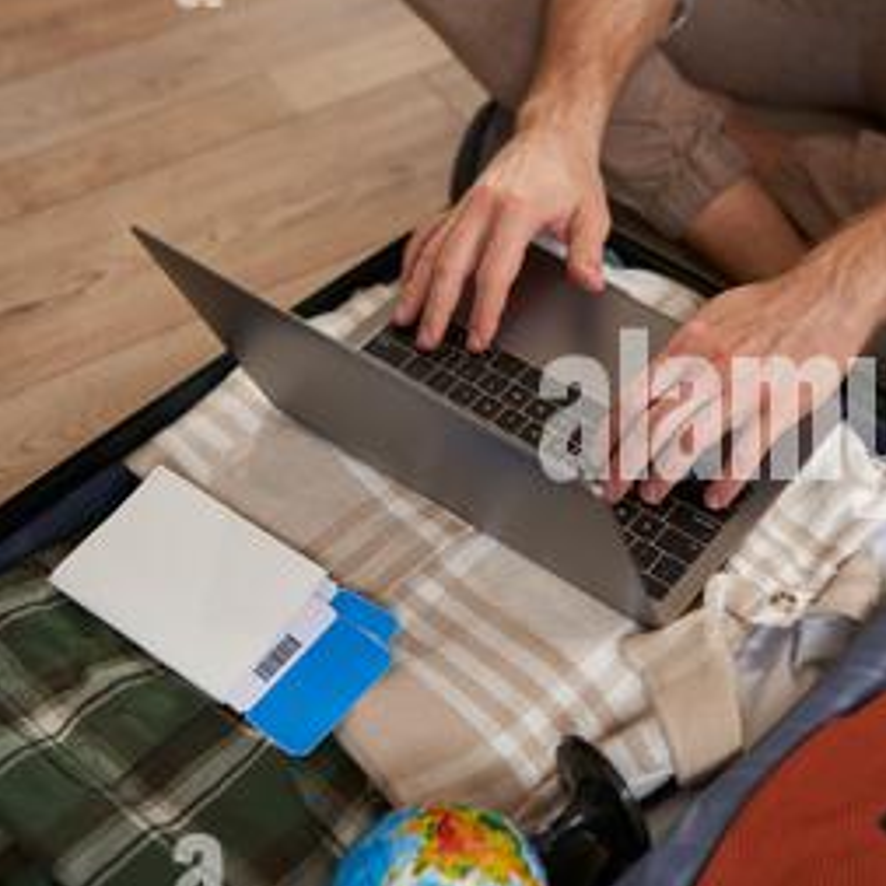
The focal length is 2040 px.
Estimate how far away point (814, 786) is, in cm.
95.8
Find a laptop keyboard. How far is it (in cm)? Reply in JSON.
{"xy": [527, 425], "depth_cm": 108.2}
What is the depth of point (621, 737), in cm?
102.0
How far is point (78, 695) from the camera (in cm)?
101.9
